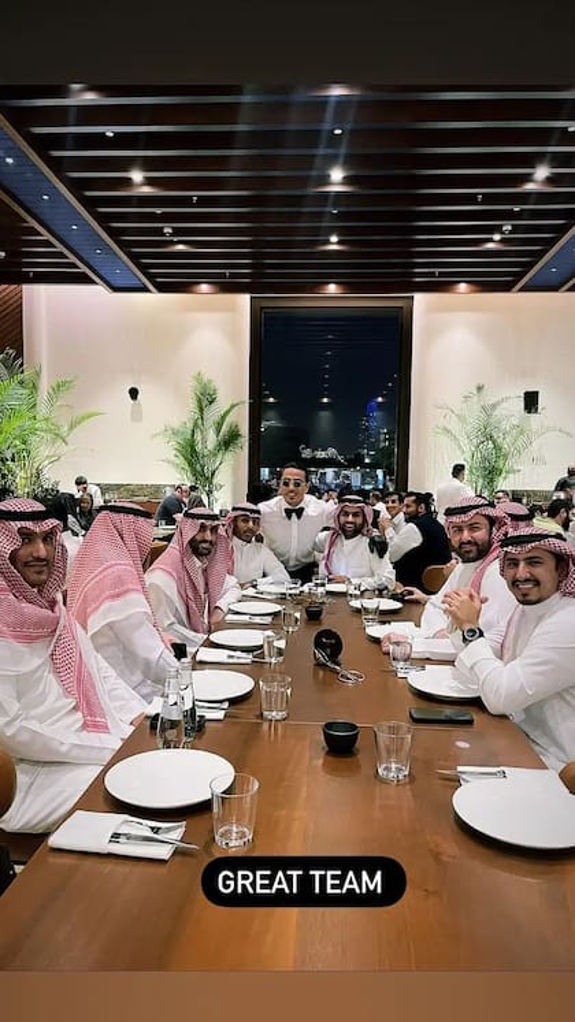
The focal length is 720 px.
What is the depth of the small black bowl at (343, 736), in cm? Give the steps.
Opposite edges: (322, 736), (359, 736)
Physical size ≈ 8.3 cm
Apparent size = 359 − 322 = 37 px
Distance from the camera = focal length × physical size ÷ apparent size = 720 × 8.3 ÷ 37 = 161.5 cm
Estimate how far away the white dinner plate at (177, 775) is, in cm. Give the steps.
Opposite edges: (103, 782), (233, 777)
Physical size ≈ 26.4 cm
Apparent size = √((233 − 103)² + (782 − 777)²) = 130 px
Distance from the camera = focal length × physical size ÷ apparent size = 720 × 26.4 ÷ 130 = 146.2 cm
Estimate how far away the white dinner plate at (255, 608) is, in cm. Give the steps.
Opposite edges: (230, 606), (281, 609)
Physical size ≈ 23.9 cm
Apparent size = √((281 − 230)² + (609 − 606)²) = 51 px
Distance from the camera = focal length × physical size ÷ apparent size = 720 × 23.9 ÷ 51 = 337.4 cm
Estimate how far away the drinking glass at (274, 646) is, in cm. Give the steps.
Opposite edges: (272, 631), (271, 666)
Physical size ≈ 11.1 cm
Apparent size = √((272 − 271)² + (666 − 631)²) = 35 px
Distance from the camera = focal length × physical size ÷ apparent size = 720 × 11.1 ÷ 35 = 228.3 cm
